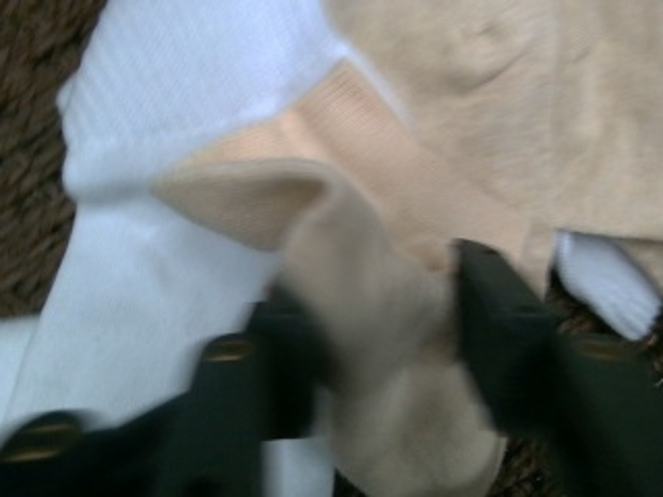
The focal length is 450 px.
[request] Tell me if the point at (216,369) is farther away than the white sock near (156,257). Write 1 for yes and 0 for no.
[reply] 0
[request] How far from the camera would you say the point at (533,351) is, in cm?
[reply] about 7.1 centimetres
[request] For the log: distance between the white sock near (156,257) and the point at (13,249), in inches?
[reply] about 1.5 inches
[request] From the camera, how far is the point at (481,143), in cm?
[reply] about 12.2 centimetres
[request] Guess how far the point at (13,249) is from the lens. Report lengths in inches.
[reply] about 4.7 inches
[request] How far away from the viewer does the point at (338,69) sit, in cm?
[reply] about 11.1 centimetres
